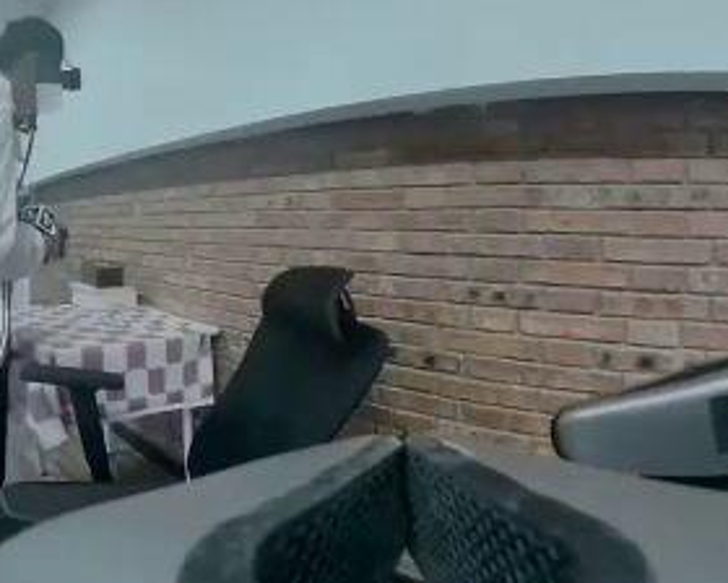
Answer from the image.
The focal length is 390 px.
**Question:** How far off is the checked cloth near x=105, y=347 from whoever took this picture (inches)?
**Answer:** 41.0

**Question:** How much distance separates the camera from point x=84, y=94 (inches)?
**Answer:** 72.3

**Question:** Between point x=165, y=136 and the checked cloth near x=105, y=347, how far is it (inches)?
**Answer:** 32.0

